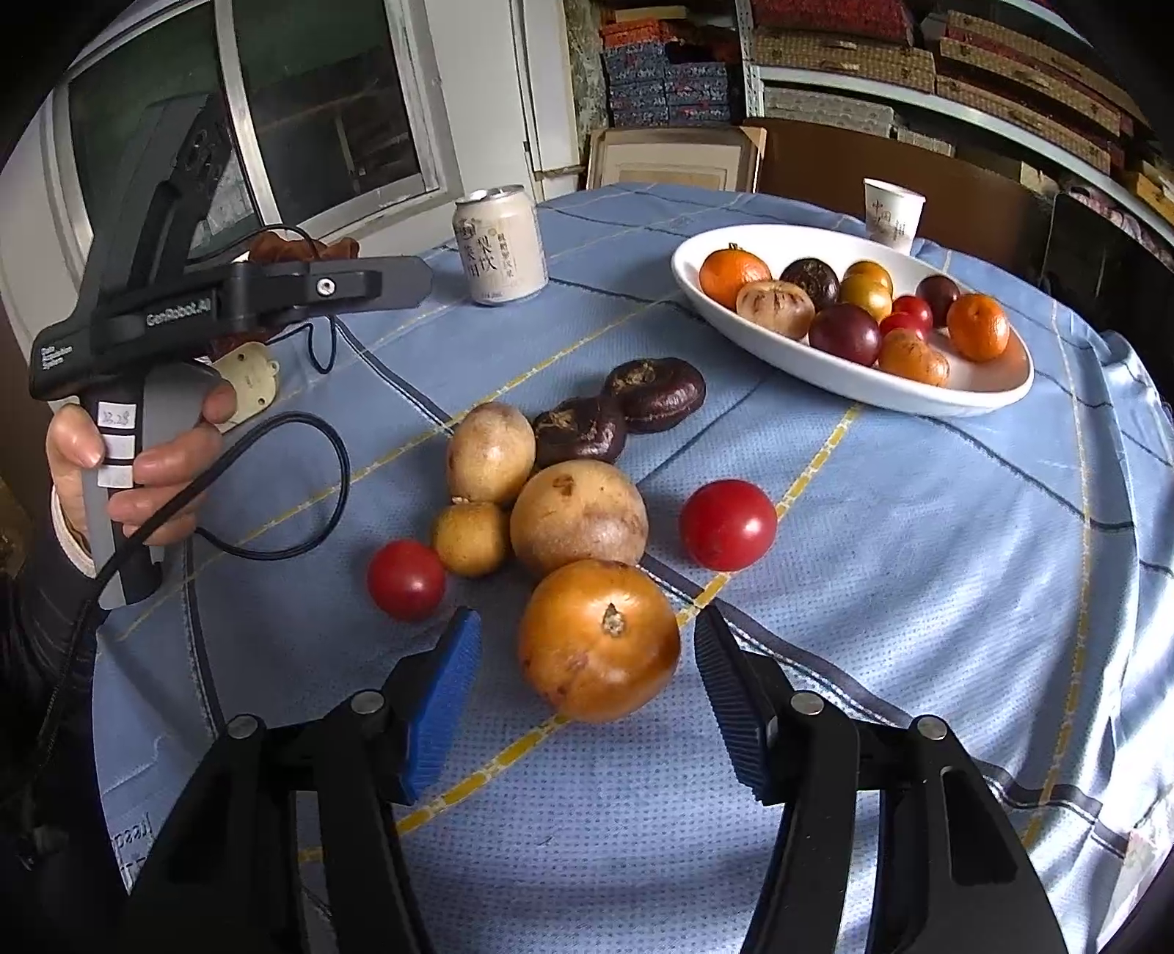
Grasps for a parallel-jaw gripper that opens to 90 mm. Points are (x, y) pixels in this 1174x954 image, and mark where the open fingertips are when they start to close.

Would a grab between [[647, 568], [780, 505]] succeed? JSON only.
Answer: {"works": true}

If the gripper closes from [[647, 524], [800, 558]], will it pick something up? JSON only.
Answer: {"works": true}

